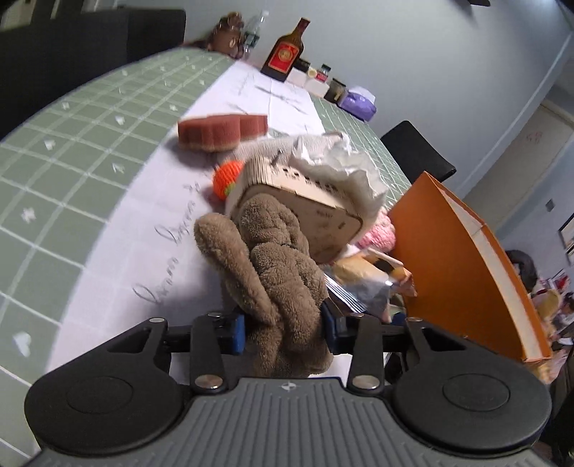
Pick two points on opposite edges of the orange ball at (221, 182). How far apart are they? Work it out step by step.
Physical span ≈ 3.8 cm
Endpoints: (216, 195), (232, 160)
Span in the image = sqrt((232 - 216)^2 + (195 - 160)^2) = 38 px
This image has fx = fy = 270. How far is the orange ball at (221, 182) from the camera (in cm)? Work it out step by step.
Distance = focal length * physical span / span in the image = 270 * 3.8 / 38 = 27.0 cm
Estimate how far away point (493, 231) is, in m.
2.001
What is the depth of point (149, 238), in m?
0.198
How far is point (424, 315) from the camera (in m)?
0.277
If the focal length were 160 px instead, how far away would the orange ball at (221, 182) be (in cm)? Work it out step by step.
Distance = focal length * physical span / span in the image = 160 * 3.8 / 38 = 16.0 cm
